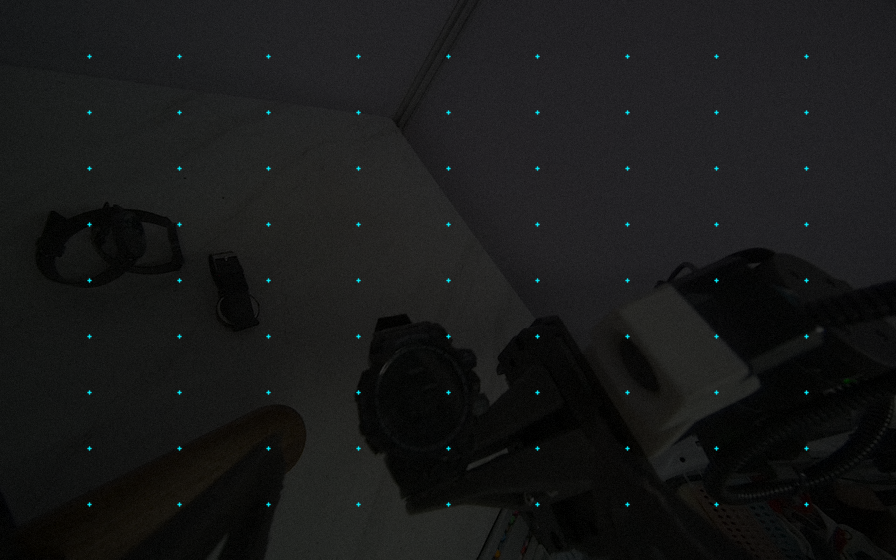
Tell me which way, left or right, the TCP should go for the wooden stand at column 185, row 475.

Left for the wooden stand at column 185, row 475.

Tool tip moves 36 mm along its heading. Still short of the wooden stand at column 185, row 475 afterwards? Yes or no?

Yes.

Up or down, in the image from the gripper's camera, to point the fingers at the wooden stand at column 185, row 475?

Down from the camera's view.

